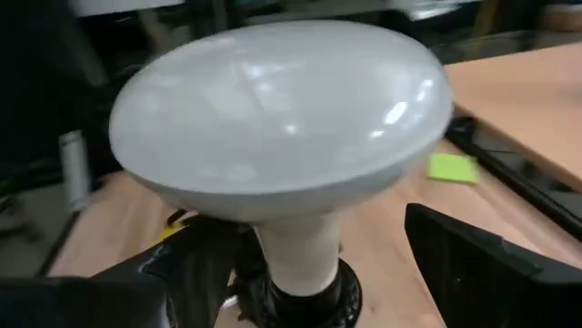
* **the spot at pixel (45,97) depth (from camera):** 0.529 metres.
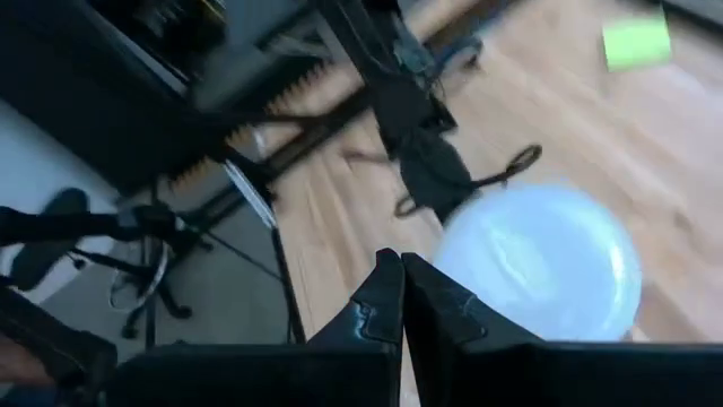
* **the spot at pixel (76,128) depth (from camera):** 2.226 metres.
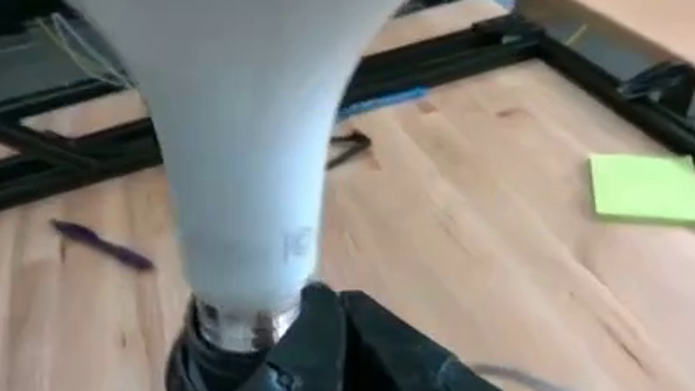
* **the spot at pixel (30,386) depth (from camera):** 0.380 metres.
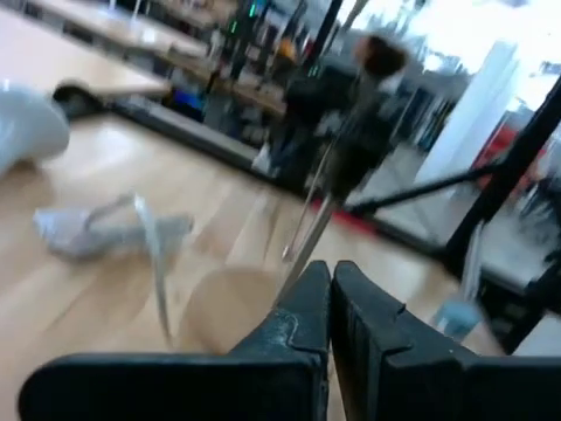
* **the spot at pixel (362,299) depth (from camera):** 0.077 metres.
